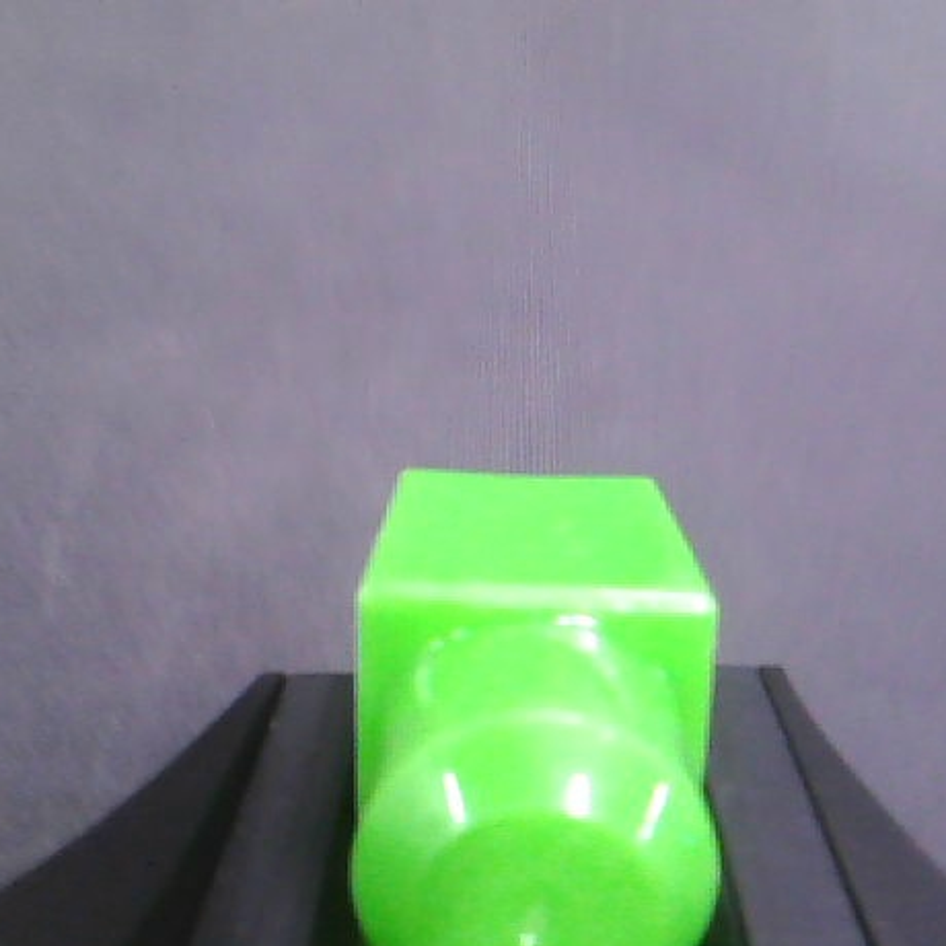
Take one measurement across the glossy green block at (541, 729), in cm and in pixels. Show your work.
True size ~ 3.1 cm
Opposite edges: (358, 729), (706, 729)
Size in pixels = 706 - 358 = 348 px
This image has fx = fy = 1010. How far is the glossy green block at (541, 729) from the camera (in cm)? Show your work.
Depth = focal length * true size / size in pixels = 1010 * 3.1 / 348 = 9.0 cm
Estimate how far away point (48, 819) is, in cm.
24.2
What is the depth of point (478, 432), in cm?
33.6
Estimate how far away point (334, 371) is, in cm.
34.5
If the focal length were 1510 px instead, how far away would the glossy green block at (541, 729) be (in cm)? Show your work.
Depth = focal length * true size / size in pixels = 1510 * 3.1 / 348 = 13.5 cm
